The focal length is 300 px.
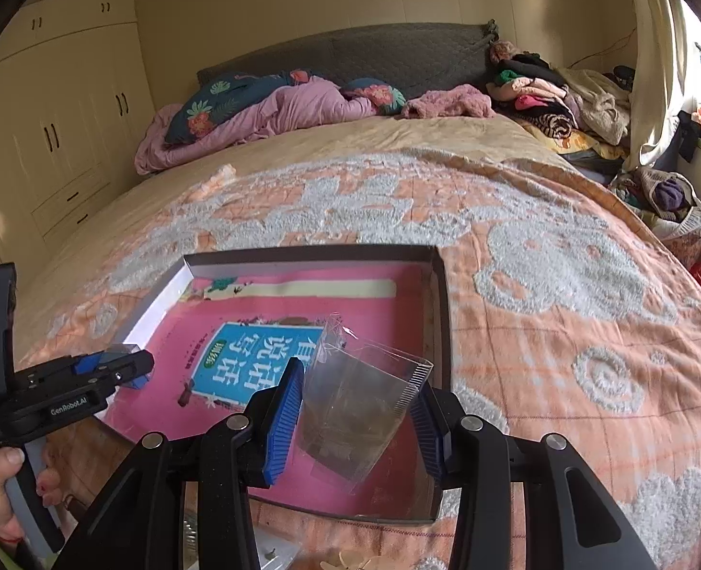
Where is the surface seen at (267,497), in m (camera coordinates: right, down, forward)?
(-0.052, 0.131, 0.142)

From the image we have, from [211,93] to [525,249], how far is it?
1.558m

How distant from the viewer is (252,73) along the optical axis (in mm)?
1614

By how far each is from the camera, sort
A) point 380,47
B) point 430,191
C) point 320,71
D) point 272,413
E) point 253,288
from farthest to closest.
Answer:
1. point 320,71
2. point 380,47
3. point 430,191
4. point 253,288
5. point 272,413

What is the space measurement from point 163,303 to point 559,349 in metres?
0.403

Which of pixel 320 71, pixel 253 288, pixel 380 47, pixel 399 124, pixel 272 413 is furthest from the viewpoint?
pixel 320 71

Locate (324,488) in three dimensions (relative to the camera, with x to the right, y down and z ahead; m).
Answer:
(-0.016, 0.122, 0.147)

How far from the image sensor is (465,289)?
0.265 meters

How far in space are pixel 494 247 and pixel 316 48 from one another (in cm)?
195.9

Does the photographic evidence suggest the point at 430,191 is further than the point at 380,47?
No

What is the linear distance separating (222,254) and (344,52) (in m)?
1.860

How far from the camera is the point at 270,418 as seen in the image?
78mm

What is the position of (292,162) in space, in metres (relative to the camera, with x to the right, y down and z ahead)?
(-0.161, -0.338, 0.751)

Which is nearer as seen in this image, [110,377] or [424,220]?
[110,377]

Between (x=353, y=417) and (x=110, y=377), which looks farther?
(x=110, y=377)

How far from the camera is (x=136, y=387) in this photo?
210 millimetres

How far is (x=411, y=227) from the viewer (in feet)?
1.221

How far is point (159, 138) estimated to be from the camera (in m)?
1.213

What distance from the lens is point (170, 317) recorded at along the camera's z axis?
29.2 centimetres

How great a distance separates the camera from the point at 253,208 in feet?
1.624

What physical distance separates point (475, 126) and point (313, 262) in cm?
98.2

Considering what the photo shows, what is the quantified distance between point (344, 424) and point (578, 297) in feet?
0.872

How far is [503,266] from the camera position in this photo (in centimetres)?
28.4
